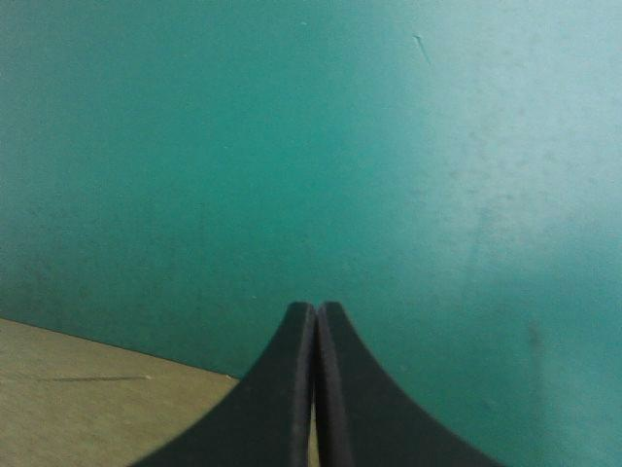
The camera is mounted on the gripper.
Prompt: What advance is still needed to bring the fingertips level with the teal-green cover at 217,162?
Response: Roughly 19.0 cm.

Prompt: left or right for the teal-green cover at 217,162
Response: Should be left.

